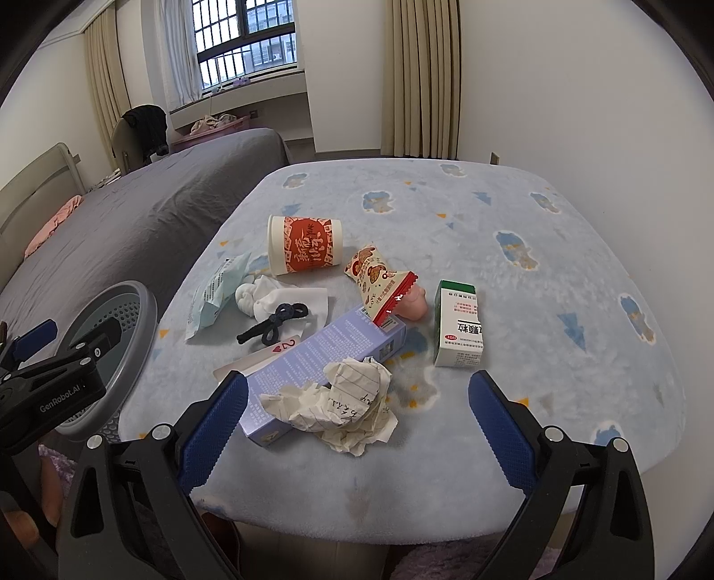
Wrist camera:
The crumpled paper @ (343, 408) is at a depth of 16 cm.
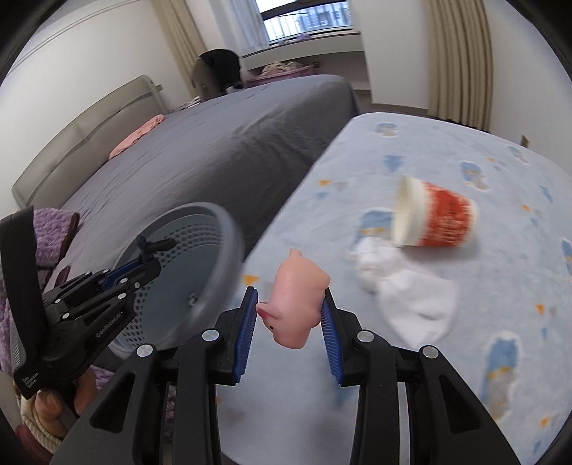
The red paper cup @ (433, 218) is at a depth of 16 cm.
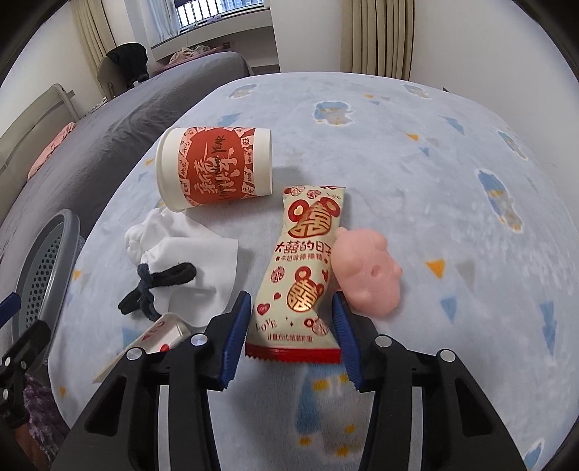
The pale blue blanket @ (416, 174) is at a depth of 18 cm.
